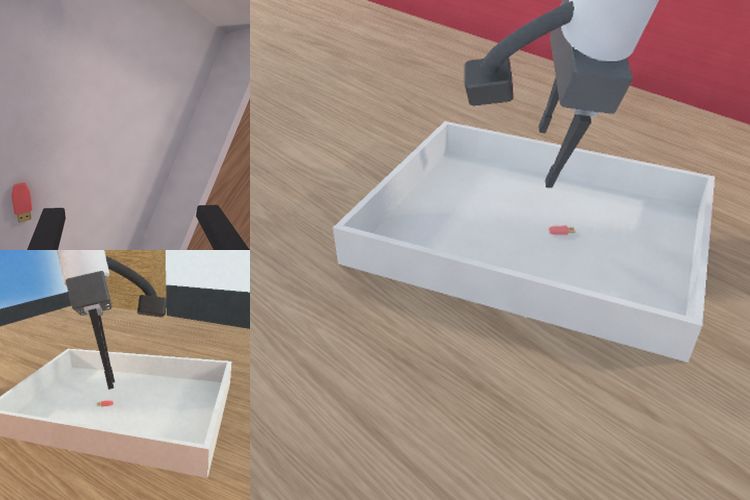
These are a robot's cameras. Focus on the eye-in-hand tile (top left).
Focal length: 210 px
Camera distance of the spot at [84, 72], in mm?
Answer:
138 millimeters
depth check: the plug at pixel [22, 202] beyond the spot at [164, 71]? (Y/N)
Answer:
N
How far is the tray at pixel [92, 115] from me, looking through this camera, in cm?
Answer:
14.6 centimeters
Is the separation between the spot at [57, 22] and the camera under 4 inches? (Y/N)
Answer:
N
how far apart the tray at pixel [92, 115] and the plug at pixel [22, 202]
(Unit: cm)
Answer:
7.2 centimeters
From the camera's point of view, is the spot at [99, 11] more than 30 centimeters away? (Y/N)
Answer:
N
